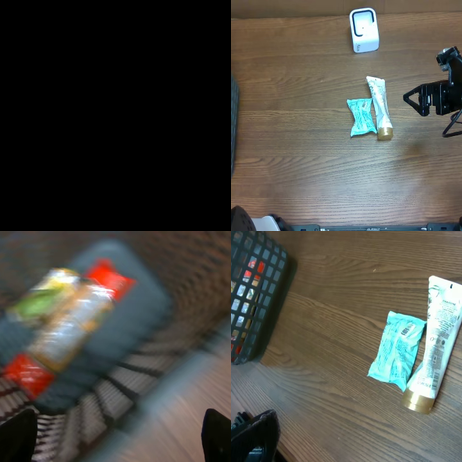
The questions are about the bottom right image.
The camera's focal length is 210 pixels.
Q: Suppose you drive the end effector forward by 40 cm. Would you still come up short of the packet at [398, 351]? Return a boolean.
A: False
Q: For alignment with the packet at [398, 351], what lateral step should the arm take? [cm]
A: 3.1 cm to the right
